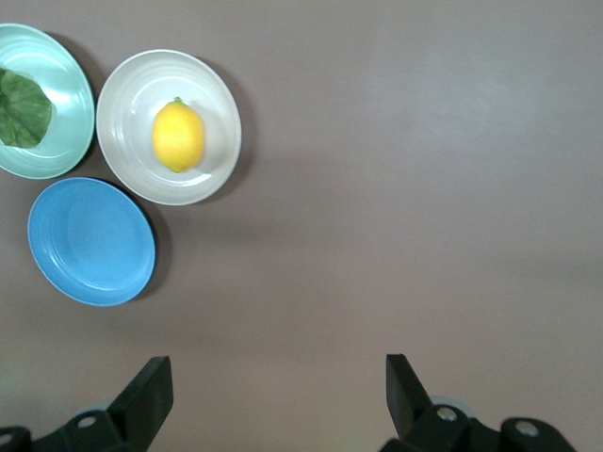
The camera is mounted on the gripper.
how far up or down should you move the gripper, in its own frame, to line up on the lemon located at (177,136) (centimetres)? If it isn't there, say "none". 13.8 cm up
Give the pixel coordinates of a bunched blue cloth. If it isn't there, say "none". none
